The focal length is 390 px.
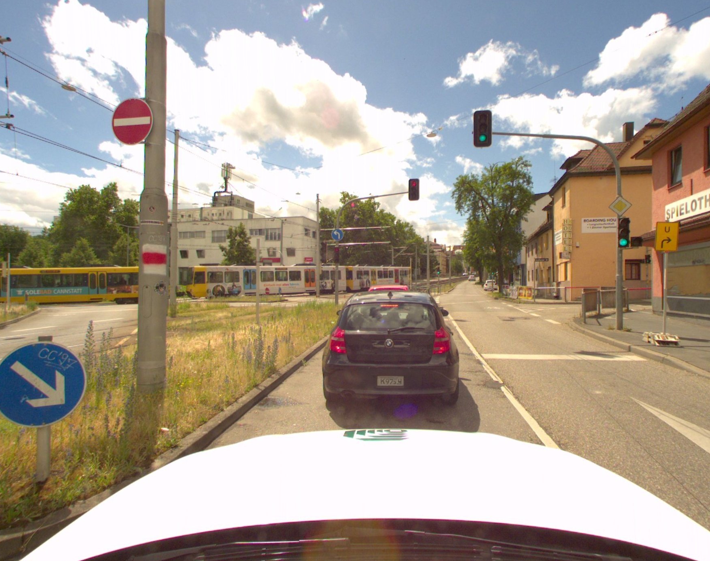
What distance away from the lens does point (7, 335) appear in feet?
41.9

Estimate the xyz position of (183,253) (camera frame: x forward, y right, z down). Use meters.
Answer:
(79.07, -33.74, -5.21)

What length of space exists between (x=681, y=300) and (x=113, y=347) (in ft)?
57.0

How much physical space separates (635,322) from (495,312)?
7051mm

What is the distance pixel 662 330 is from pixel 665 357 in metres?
4.44

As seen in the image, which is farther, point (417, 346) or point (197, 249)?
point (197, 249)

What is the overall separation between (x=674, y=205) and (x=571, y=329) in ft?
16.4

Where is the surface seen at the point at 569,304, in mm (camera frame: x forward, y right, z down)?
(23370, 13102, 1464)

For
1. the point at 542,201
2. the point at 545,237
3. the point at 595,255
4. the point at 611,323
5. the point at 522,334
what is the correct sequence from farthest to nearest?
the point at 542,201
the point at 545,237
the point at 595,255
the point at 611,323
the point at 522,334

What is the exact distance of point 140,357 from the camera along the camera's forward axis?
5113 millimetres

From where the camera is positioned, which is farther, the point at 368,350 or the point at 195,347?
the point at 195,347

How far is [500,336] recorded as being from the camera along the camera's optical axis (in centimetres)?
1069

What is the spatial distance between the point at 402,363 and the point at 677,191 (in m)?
14.4

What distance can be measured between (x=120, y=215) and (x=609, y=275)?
76830 millimetres

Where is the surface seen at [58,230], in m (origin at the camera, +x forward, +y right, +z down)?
(72.03, -52.61, -8.74)

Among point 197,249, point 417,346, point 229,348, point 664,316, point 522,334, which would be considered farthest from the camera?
point 197,249

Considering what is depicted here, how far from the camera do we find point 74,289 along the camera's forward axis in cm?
3589

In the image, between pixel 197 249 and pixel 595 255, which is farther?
pixel 197 249

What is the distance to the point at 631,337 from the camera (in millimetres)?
9199

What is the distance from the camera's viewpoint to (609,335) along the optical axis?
9542 mm

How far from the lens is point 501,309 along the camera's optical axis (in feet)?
67.3

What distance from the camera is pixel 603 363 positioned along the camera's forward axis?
702cm

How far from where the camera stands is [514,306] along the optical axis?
77.9 ft
